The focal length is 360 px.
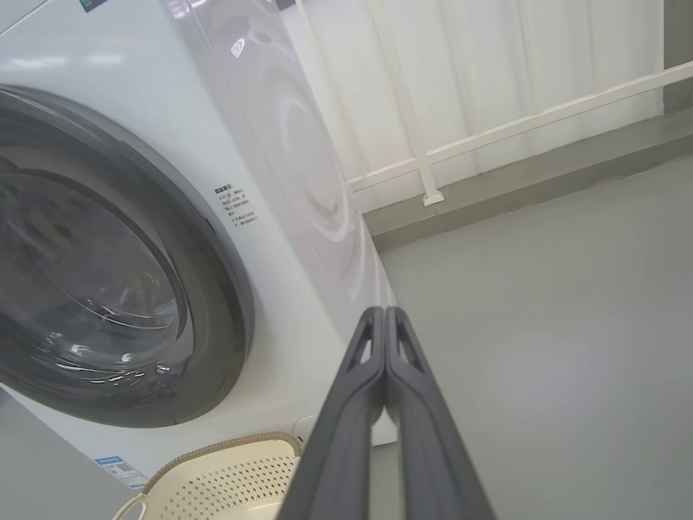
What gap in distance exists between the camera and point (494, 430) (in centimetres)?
55.3

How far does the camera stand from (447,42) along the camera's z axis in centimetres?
117.0

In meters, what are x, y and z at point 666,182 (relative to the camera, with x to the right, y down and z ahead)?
(0.944, -0.234, 0.973)

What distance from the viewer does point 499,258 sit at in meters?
0.99

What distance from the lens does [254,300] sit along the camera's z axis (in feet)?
1.53

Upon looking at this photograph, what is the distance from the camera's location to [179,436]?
62.3 cm

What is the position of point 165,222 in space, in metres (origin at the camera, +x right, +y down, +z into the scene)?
(-0.192, -0.039, 0.393)

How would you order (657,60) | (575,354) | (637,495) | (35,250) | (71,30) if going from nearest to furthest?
(71,30)
(637,495)
(35,250)
(575,354)
(657,60)

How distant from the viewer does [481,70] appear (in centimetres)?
118.9

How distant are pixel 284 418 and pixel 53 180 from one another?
0.44m

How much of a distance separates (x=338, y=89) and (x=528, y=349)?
1053 millimetres

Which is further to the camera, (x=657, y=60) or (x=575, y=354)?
(x=657, y=60)

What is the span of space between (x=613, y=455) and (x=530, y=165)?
1.08 meters

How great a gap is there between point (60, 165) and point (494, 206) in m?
1.14

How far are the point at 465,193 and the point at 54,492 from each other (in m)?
1.51

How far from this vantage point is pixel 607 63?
1114 millimetres

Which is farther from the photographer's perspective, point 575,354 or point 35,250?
point 575,354

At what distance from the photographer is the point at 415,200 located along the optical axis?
4.615 ft

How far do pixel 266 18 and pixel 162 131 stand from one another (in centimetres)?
34.4

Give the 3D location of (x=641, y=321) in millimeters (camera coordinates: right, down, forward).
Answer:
(558, 114, 614)

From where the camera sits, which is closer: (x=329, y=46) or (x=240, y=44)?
(x=240, y=44)

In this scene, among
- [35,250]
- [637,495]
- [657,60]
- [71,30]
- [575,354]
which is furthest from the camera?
[657,60]

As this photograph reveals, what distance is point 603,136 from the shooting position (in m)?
1.25
